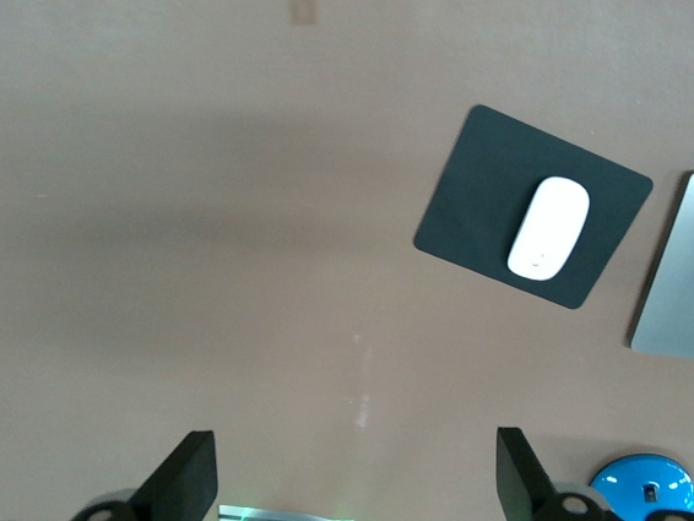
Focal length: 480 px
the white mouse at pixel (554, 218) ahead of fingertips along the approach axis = 32.2 centimetres.
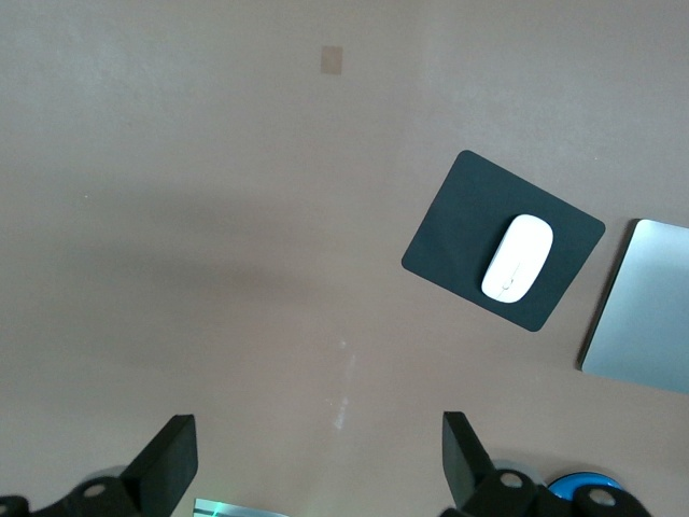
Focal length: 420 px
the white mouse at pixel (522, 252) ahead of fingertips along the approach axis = 34.0 centimetres.
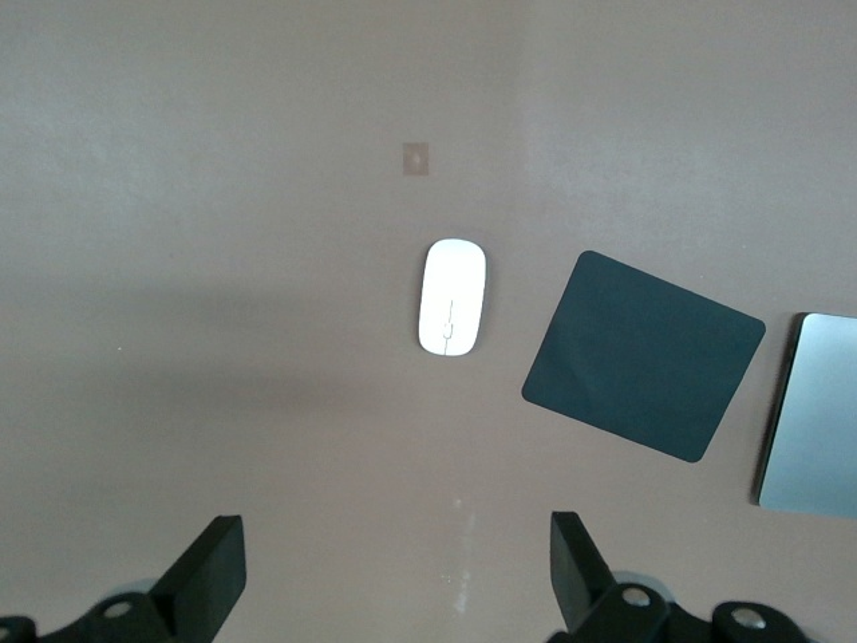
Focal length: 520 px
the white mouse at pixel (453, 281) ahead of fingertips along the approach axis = 33.3 centimetres.
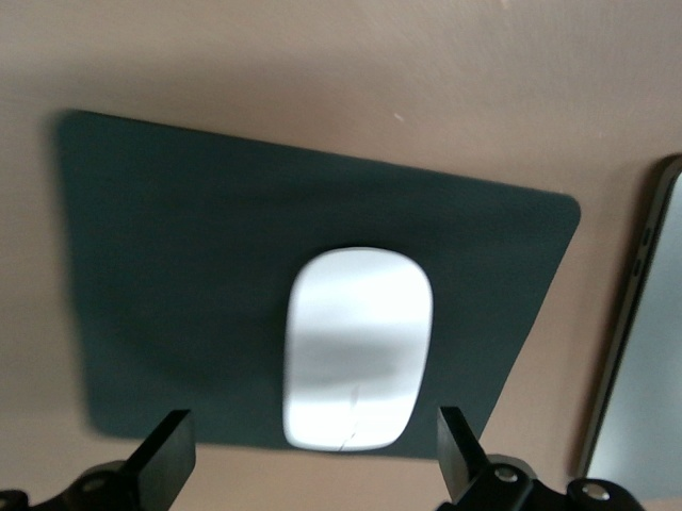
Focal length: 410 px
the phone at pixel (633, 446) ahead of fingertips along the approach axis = 6.1 centimetres.
